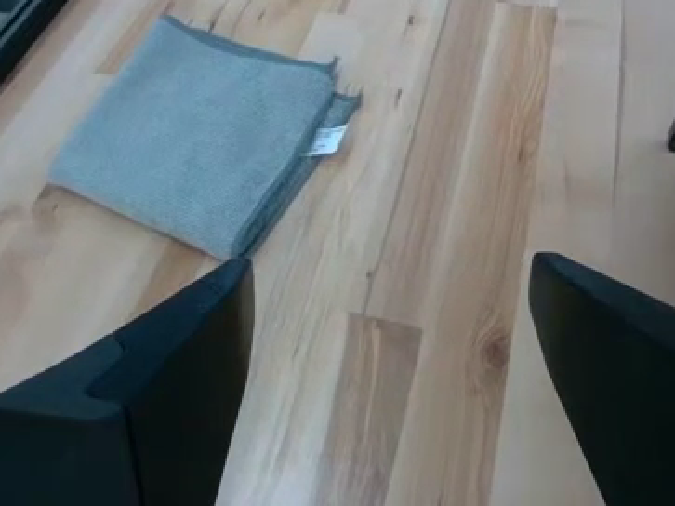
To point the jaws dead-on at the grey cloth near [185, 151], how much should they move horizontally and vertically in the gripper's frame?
left 10.6 cm, then down 6.1 cm
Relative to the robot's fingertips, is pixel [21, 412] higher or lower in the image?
lower
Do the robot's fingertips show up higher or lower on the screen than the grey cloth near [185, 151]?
lower
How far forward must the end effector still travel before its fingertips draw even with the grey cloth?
27.2 cm
